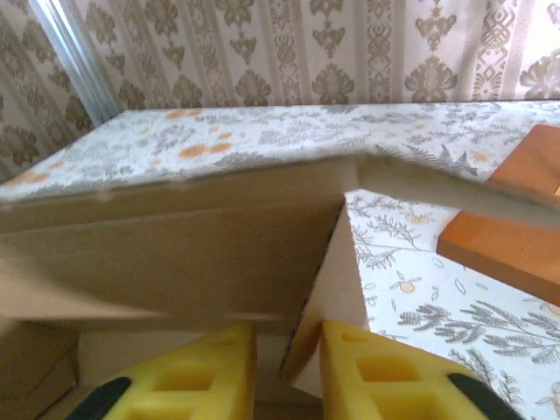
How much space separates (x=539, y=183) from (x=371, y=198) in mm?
136

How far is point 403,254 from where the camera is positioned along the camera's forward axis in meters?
0.266

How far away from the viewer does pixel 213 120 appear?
570mm

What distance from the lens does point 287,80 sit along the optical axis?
555 millimetres

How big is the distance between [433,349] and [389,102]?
404 millimetres

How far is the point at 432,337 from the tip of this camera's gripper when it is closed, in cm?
15.3

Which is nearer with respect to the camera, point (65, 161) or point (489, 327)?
point (489, 327)

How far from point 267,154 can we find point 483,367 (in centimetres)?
32.4

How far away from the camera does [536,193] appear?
266 mm

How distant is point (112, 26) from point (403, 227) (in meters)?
0.627

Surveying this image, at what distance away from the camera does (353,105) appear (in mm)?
518

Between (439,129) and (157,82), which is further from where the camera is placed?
(157,82)

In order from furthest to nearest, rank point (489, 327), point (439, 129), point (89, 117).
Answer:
point (89, 117)
point (439, 129)
point (489, 327)

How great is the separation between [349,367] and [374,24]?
0.497 m

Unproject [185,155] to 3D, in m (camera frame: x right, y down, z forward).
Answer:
(-0.136, -0.076, 0.479)

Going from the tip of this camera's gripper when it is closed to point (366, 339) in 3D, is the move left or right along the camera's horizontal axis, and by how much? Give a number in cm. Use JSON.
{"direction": "right", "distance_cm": 1.8}

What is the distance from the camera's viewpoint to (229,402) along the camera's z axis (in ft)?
0.190

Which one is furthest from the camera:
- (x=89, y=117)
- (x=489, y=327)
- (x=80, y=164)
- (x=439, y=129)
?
(x=89, y=117)

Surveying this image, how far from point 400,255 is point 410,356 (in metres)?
0.206

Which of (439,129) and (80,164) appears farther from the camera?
(80,164)

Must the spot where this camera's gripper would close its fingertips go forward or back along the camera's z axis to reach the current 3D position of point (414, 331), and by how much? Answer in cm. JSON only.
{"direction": "forward", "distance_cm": 12.1}

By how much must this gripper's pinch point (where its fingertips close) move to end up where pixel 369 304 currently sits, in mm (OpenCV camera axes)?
(59, 30, 142)

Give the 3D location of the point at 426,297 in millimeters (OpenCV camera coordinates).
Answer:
(98, 60, 232)

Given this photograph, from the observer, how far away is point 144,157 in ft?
1.636

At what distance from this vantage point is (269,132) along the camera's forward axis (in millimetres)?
491

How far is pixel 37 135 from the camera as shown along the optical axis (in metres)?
0.622

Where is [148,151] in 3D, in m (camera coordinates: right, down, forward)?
(-0.202, -0.087, 0.511)
